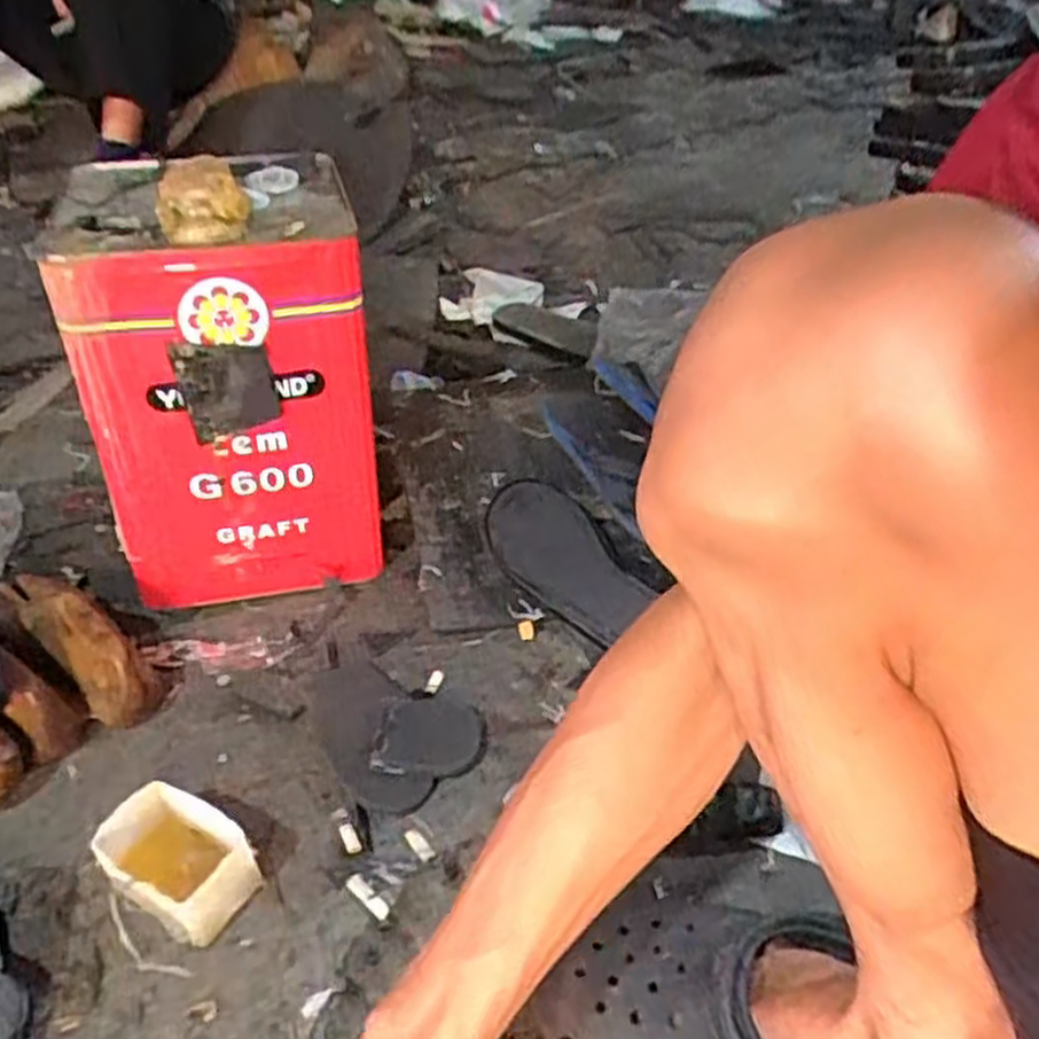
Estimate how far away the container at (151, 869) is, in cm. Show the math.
Edge pixels: (116, 807), (239, 910)
Actual size: about 11.2 cm
Size in pixels = sqrt((239 - 116)^2 + (910 - 807)^2) = 160 px
Focal length: about 910 px
Distance = focal length * actual size / size in pixels = 910 * 11.2 / 160 = 63.7 cm
